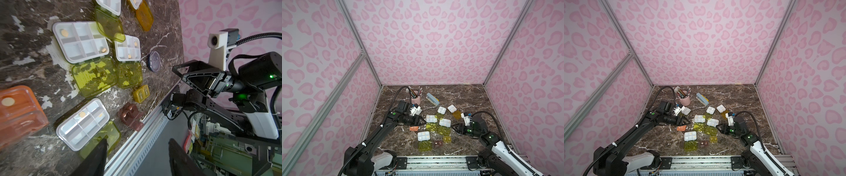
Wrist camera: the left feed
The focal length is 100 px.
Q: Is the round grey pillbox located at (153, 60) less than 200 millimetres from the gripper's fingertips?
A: No
